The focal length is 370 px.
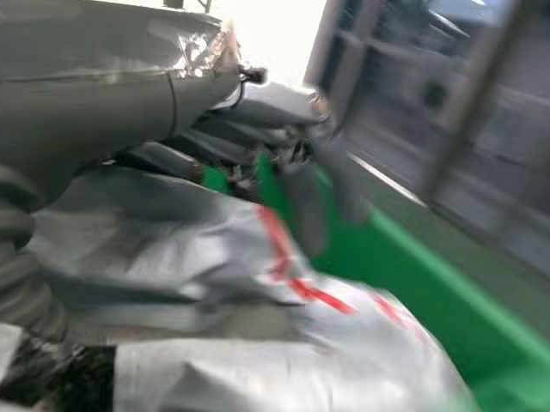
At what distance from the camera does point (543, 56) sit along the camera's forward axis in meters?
1.859

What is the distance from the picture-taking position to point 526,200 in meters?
1.928

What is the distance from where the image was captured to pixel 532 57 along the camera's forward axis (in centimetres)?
190.3

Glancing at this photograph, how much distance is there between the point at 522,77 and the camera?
194.2 centimetres

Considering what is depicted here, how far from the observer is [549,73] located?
6.046ft

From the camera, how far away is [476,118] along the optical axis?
7.030ft

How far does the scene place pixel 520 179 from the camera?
195.9 cm
